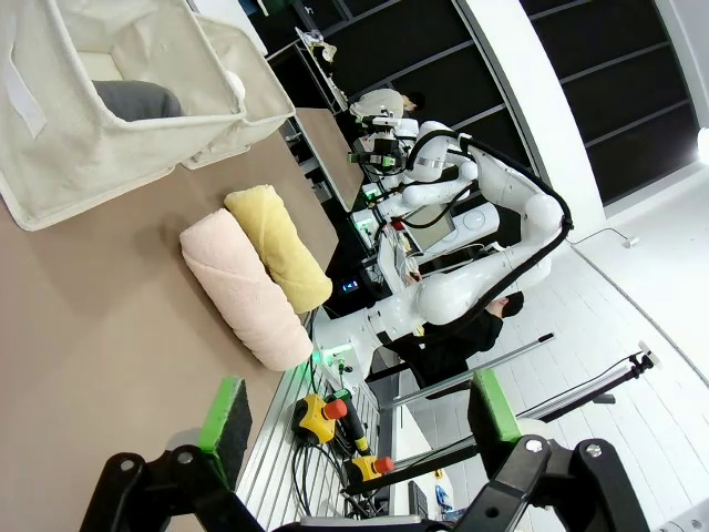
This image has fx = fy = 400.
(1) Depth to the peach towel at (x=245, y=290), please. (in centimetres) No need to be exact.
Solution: 45
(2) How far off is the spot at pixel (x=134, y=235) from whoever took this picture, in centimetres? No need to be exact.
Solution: 38
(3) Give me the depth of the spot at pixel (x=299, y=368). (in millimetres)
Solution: 906
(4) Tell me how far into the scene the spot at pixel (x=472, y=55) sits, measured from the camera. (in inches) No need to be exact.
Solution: 157
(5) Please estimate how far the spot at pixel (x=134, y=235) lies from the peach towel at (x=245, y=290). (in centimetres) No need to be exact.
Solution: 14
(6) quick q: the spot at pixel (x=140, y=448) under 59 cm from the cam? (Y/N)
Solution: Y
